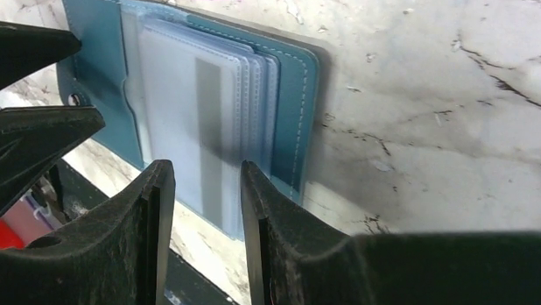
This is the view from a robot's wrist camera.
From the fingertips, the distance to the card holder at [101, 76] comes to 9 centimetres.
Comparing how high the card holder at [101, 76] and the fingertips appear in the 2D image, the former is higher.
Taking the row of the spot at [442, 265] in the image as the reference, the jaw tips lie above it.
